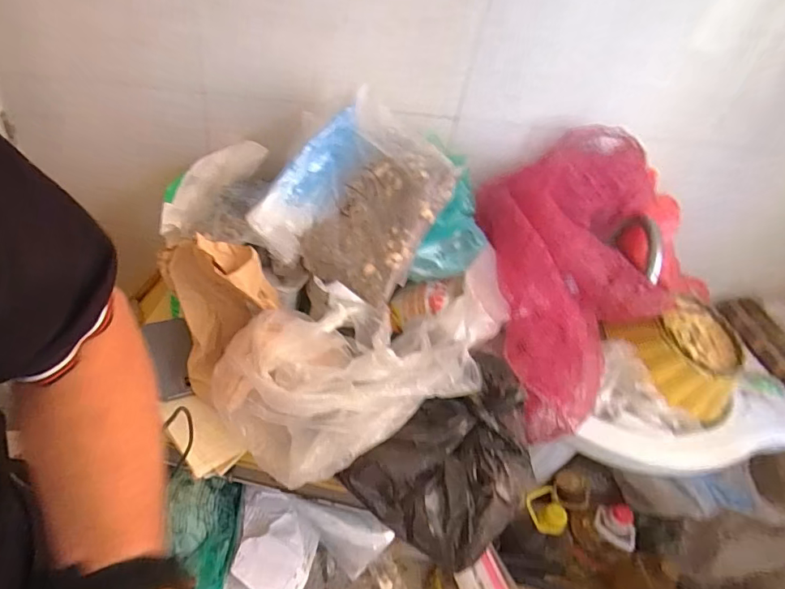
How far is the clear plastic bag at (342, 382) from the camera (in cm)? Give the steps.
Edges: (257, 462), (466, 336)
Physical size ≈ 34.2 cm
Size in pixels = √((466 - 257)² + (462 - 336)²) = 244 px
Focal length ≈ 460 px
Depth = focal length × physical size / size in pixels = 460 × 34.2 / 244 = 64.5 cm
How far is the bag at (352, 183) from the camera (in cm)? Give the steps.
Edges: (401, 123), (283, 262)
Physical size ≈ 26.9 cm
Size in pixels = √((401 - 283)² + (262 - 123)²) = 182 px
Depth = focal length × physical size / size in pixels = 460 × 26.9 / 182 = 68.0 cm
